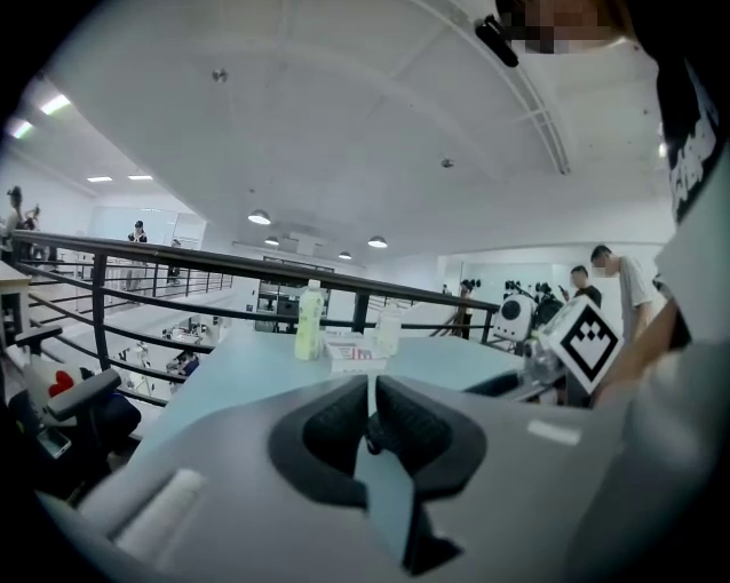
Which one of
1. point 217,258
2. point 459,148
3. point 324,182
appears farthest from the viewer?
point 324,182

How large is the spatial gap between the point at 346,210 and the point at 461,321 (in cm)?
470.5

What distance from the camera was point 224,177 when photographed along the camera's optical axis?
3317mm

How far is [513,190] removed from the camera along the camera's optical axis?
2493mm

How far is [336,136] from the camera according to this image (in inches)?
99.55

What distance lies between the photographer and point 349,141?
103.49 inches

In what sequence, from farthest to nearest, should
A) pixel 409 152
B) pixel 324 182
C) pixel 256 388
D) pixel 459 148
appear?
pixel 324 182
pixel 409 152
pixel 459 148
pixel 256 388

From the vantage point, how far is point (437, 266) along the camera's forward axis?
4.52 meters

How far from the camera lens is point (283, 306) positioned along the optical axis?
7761mm

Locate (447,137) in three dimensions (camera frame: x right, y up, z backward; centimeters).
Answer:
(138.3, 261.9, -214.6)

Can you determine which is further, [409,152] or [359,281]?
[409,152]

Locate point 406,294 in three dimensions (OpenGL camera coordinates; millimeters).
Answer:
(240, -17, -971)

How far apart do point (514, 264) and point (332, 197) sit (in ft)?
18.45

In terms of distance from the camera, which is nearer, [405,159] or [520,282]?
[405,159]

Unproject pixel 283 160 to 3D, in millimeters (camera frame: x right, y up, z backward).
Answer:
(-1867, 2947, -3135)

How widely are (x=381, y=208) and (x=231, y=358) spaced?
533.7 centimetres

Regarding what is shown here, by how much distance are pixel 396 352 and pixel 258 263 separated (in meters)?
0.65

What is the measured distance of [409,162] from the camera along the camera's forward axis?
2.96 meters

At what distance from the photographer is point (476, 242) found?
10.989 feet

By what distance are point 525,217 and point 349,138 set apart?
3611 millimetres

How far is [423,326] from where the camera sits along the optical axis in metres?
1.10

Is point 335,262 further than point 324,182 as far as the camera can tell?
Yes

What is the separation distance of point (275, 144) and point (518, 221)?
16.597 feet
